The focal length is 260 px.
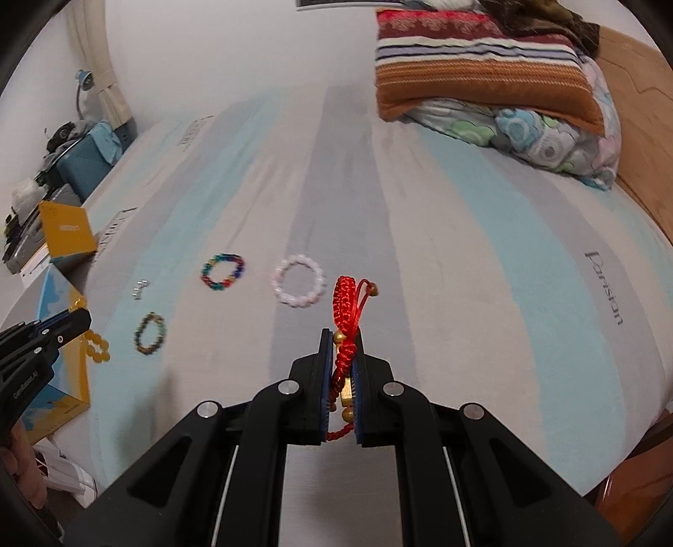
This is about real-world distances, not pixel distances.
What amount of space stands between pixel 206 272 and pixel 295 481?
11.53 inches

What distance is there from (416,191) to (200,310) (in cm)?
39.5

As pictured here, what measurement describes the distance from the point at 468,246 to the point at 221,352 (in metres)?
0.349

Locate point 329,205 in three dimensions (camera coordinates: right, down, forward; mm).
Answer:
(-24, -113, 419)

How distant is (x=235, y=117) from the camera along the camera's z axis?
0.804 meters

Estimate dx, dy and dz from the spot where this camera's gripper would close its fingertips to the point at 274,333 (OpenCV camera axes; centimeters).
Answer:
(-7.8, 2.9, 14.7)

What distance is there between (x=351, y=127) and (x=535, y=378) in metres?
0.718

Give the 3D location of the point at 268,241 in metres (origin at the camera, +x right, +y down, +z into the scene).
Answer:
(-0.111, -0.049, 0.372)

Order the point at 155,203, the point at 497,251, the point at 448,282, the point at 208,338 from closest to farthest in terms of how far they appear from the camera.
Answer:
1. the point at 208,338
2. the point at 448,282
3. the point at 497,251
4. the point at 155,203

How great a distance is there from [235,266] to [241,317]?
3.44 inches

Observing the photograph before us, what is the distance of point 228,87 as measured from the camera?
2.803 feet

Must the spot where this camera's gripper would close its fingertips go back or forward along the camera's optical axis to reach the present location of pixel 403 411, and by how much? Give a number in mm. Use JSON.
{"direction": "back", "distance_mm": 66}

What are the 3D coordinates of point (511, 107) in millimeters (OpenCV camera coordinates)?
(422, -421, 450)

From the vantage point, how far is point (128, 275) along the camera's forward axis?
35.1 centimetres

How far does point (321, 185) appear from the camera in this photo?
0.466 meters

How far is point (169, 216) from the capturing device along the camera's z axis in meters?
0.454

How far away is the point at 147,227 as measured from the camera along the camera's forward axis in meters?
0.442

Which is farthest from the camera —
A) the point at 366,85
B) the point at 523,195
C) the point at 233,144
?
the point at 366,85

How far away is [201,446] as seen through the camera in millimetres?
46

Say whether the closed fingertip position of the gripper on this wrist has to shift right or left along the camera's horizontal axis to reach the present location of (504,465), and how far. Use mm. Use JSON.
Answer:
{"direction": "right", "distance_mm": 39}

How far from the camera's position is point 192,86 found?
0.810 m

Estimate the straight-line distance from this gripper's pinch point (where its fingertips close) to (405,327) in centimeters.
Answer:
15.7

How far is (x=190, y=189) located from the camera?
1.700ft

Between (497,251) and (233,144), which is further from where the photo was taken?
(233,144)

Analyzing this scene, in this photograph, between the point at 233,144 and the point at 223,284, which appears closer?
the point at 223,284

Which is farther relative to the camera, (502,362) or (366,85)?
(366,85)

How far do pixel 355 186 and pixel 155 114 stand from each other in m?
1.263
